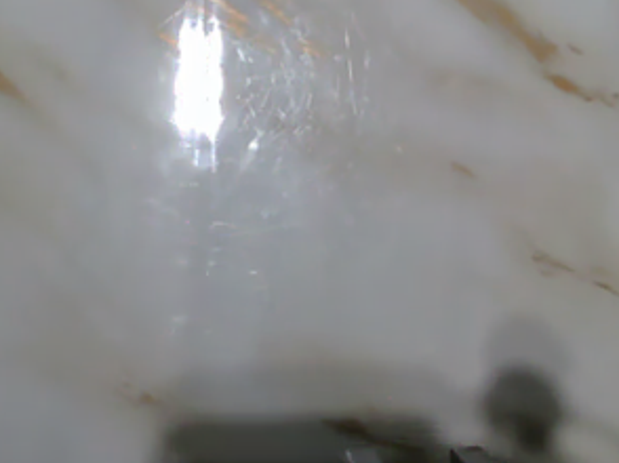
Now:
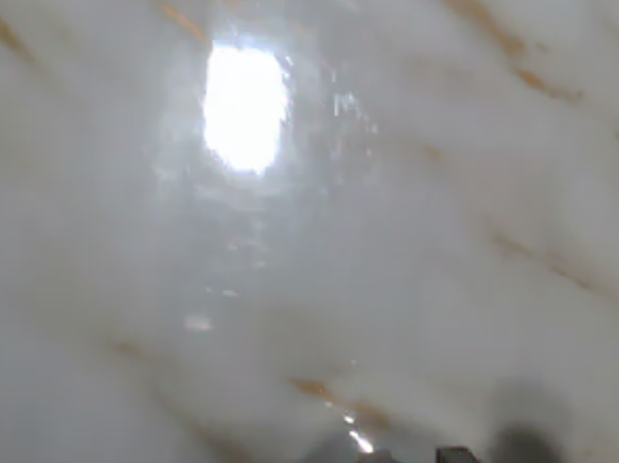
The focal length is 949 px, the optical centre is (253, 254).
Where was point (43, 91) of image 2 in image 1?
[38, 133]
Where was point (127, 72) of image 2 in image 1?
[127, 106]
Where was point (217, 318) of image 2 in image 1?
[242, 363]
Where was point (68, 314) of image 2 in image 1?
[82, 370]
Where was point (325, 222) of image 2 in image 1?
[350, 252]
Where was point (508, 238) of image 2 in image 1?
[546, 257]
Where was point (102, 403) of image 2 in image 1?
[125, 461]
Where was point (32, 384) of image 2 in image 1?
[50, 447]
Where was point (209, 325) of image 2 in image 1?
[234, 371]
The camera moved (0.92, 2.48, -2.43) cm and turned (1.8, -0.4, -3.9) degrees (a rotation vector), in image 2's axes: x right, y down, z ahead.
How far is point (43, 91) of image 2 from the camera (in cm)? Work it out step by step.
Match in image 1: (38, 133)
Lens distortion: small
With the camera's turn undone = (38, 133) rotated by (-1.8, 0.4, 3.9) degrees = (53, 149)
Shift in y = 149 - 91 = 58 px
Pixels from centre = 149 - 254 = -105 px
Depth = (focal length * move down - pixels from centre * move ahead) / shift = (949 * 2.48 - (-105) * (-2.43)) / 58 = (2353.52 - 255.15) / 58 = 2098.37 / 58 = 36.2 cm
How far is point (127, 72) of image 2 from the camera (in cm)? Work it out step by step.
Match in image 1: (127, 106)
Lens distortion: small
With the camera's turn undone = (127, 106) rotated by (-1.8, 0.4, 3.9) degrees = (144, 129)
Shift in y = 129 - 72 = 57 px
Pixels from centre = 129 - 254 = -125 px
Depth = (focal length * move down - pixels from centre * move ahead) / shift = (949 * 2.48 - (-125) * (-2.43)) / 57 = (2353.52 - 303.75) / 57 = 2049.77 / 57 = 36.0 cm
